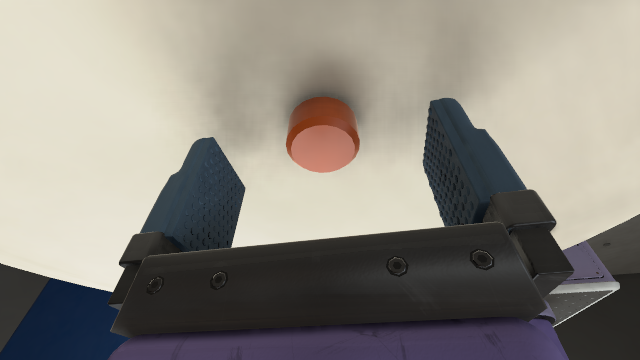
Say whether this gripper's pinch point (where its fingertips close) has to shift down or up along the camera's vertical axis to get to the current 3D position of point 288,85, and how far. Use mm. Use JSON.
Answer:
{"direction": "up", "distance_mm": 31}

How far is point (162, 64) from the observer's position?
4.72 inches

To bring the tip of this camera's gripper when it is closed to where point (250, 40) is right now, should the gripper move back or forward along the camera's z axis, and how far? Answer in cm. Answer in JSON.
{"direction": "back", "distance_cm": 1.8}

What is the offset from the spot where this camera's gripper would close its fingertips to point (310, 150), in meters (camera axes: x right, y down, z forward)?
(-0.006, 0.000, -0.001)

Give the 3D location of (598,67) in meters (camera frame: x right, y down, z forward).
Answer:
(0.125, -0.050, 0.121)

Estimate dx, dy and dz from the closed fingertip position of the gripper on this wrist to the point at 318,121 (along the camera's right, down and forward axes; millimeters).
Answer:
(-2, -12, -12)

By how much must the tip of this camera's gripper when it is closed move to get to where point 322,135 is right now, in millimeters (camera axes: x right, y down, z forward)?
(0, -6, -8)

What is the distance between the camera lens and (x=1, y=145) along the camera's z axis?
15.5cm

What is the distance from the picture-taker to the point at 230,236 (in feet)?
0.418

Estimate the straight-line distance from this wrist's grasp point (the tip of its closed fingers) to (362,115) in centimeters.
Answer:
3.0

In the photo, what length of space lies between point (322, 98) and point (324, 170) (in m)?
0.036

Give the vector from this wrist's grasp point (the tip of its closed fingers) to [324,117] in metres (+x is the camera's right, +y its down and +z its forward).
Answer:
(0.000, -0.013, -0.012)

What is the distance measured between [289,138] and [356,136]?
31mm

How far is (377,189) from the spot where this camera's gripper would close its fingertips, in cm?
6.9

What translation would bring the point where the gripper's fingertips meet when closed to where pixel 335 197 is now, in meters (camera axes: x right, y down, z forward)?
(0.009, 0.026, 0.061)

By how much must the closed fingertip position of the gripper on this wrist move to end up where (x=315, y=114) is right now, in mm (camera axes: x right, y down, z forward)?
(-4, -15, -11)

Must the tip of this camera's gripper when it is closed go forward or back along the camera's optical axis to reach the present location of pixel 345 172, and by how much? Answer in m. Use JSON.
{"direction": "forward", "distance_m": 0.042}

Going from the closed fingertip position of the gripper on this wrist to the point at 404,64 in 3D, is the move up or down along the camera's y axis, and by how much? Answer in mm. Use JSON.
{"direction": "up", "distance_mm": 37}

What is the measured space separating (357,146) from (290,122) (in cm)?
3.4

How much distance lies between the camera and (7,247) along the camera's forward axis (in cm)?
24.6
